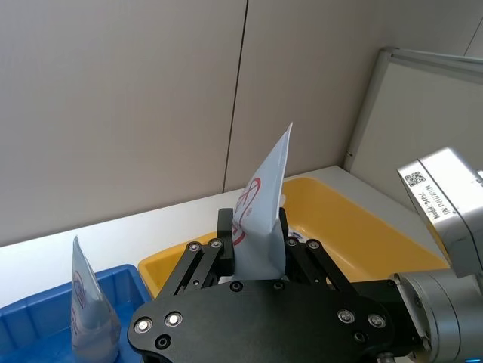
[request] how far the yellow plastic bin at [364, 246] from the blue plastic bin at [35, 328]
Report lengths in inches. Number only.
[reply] 20.8
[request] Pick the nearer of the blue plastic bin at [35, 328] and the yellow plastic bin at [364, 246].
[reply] blue plastic bin
